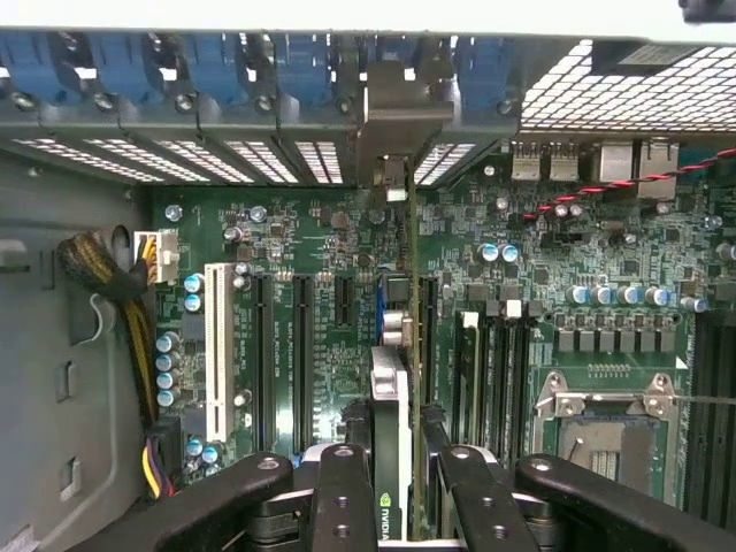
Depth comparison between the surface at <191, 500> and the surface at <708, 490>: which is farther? the surface at <708, 490>
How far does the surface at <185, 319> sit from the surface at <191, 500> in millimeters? approx. 145 millimeters
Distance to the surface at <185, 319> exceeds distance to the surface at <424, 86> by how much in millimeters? approx. 112 millimeters
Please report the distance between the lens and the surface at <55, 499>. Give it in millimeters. approx. 164 millimeters
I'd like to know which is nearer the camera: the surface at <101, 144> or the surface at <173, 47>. the surface at <173, 47>
